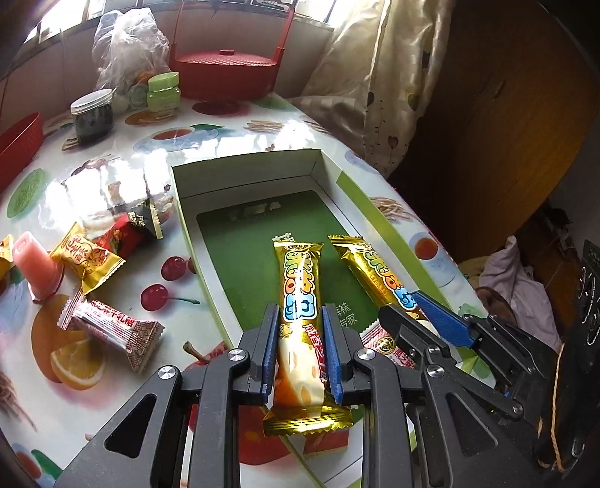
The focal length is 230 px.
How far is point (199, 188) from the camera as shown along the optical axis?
0.177 meters

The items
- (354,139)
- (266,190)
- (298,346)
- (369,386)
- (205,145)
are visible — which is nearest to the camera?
(369,386)

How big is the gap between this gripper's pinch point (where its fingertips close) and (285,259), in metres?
0.034

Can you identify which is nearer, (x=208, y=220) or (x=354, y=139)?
(x=208, y=220)

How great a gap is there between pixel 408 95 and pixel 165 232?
679 millimetres

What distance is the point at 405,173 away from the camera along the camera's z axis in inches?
30.17

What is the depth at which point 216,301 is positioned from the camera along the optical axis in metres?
0.138

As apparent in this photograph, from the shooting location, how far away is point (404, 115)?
0.525 metres

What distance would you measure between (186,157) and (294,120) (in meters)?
0.201

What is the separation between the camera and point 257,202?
0.650 ft

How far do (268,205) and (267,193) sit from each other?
0.016m

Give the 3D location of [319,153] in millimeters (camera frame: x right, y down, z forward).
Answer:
(22, -100, 220)

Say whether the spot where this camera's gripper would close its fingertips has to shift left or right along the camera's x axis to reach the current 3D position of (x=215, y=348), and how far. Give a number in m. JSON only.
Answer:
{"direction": "left", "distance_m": 0.049}

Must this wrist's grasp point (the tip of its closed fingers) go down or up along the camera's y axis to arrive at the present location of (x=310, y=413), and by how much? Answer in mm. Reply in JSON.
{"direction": "down", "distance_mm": 29}

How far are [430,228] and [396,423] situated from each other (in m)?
0.992

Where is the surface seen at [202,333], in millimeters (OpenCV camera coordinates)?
(-59, 50, 127)

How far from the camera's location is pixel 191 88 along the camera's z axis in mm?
297

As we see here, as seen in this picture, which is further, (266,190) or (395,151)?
(395,151)

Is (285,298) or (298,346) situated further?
(285,298)

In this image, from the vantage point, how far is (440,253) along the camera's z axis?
23.3 centimetres

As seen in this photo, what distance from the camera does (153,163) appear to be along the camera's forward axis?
198mm

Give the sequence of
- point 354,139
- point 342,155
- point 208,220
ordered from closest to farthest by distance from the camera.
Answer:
point 208,220 → point 342,155 → point 354,139

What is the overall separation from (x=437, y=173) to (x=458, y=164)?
0.099 m

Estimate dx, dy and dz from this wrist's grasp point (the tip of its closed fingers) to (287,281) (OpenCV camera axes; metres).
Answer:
(-0.006, -0.018, -0.002)

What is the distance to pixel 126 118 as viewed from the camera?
241 mm

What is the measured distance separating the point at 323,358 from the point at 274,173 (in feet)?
0.575

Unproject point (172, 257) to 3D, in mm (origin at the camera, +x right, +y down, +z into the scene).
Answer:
(-90, 4, 149)
